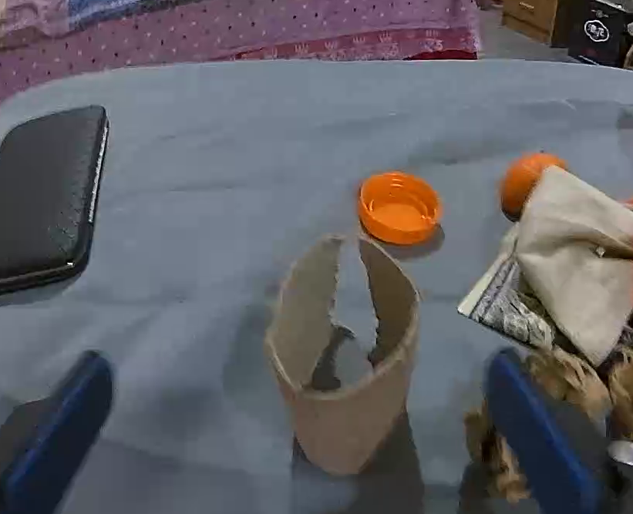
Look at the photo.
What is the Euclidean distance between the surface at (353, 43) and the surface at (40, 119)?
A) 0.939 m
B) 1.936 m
A
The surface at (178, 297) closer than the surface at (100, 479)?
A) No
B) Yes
A
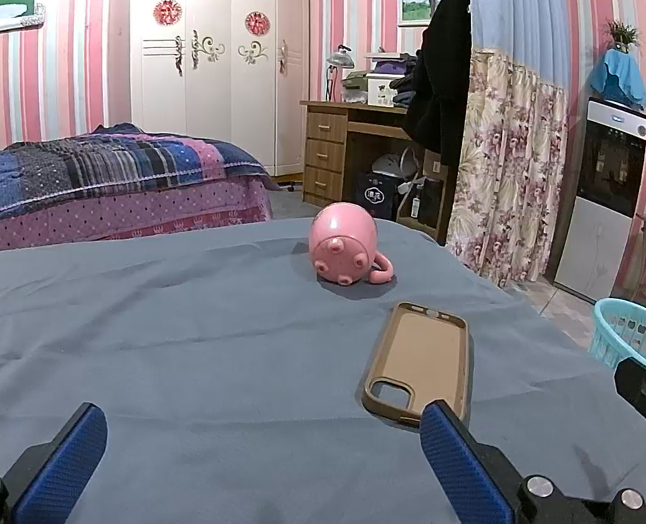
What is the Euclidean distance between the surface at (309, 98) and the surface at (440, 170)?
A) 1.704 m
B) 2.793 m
A
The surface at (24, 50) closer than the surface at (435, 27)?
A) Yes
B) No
B
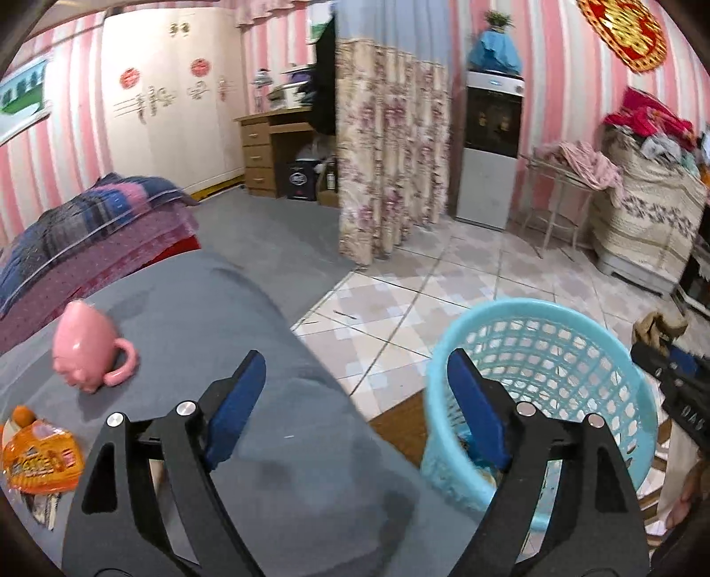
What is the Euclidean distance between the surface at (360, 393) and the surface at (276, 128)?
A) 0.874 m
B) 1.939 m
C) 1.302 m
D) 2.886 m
B
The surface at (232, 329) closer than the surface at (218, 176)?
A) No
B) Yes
B
